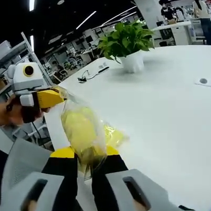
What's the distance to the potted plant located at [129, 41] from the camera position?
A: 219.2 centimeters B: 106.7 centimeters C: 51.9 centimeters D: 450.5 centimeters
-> C
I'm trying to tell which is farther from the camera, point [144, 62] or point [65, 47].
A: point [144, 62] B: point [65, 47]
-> B
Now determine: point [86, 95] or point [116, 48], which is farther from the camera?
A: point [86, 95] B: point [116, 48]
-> A
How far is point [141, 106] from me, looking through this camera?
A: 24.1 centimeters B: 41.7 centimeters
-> B
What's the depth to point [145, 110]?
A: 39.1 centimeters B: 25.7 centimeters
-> A
